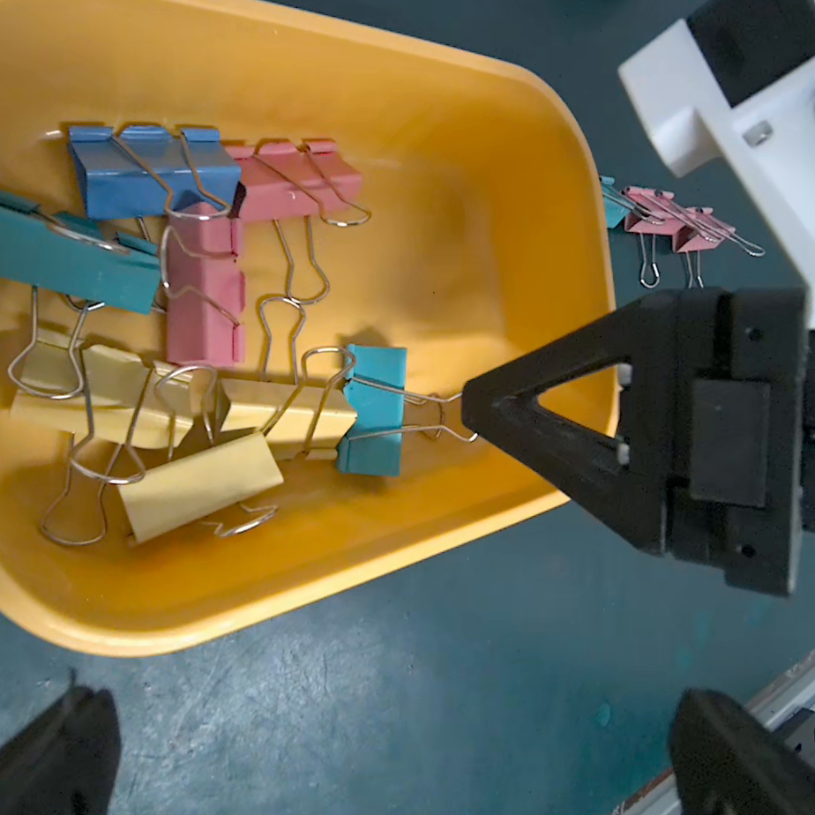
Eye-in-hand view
Where is the clip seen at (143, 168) relative to the yellow tray seen at (472, 271) in the image, left or right?
[1] right [2] left
[2]

does moving the clip to the yellow tray seen at (472, 271) mean bringing it closer to the camera or farther from the camera?
[1] closer [2] farther
[2]

width of the clip more than 20 mm?
[1] No [2] Yes
[2]

